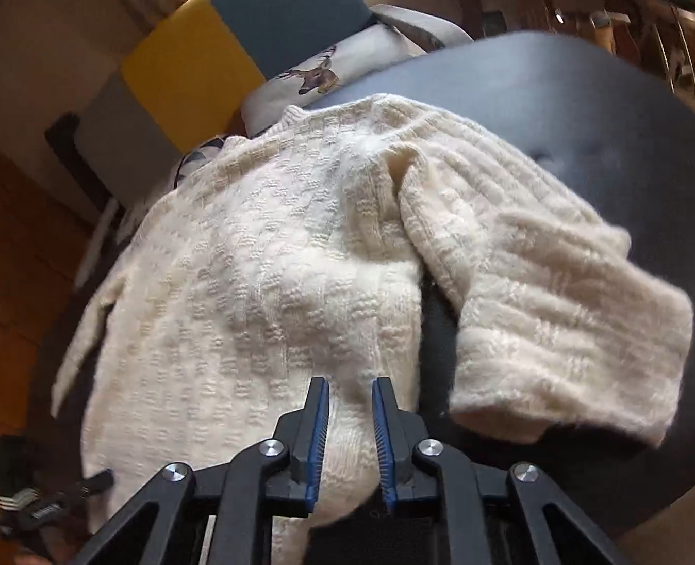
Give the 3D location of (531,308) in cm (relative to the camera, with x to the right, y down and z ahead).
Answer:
(8.3, 1.1, 12.5)

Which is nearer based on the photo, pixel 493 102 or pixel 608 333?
pixel 608 333

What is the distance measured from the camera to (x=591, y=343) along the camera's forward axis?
0.360 ft

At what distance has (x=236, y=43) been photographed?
0.692 m

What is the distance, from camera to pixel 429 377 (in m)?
0.175

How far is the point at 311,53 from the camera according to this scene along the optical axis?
74.2 centimetres

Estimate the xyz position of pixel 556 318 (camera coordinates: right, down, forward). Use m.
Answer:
(0.095, 0.015, 0.120)

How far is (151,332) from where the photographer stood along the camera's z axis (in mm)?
292

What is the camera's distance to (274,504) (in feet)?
0.202

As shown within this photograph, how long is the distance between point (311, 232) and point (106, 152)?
1.207 meters

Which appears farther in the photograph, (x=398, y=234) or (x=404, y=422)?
(x=398, y=234)

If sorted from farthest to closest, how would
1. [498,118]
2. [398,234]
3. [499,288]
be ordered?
1. [498,118]
2. [398,234]
3. [499,288]

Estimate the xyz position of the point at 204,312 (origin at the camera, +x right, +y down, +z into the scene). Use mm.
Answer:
(-126, 26, 260)

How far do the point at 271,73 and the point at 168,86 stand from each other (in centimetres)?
34.7

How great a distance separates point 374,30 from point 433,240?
741 mm

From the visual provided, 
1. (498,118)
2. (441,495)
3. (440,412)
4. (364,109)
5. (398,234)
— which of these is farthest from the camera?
(364,109)

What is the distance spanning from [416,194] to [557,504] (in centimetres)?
18.7

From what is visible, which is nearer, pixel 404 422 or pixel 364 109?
pixel 404 422

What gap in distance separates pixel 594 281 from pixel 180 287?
0.345m

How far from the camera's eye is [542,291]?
127 millimetres

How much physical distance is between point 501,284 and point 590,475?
0.120 metres

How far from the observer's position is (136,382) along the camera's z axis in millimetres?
268

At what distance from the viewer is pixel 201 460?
188 millimetres
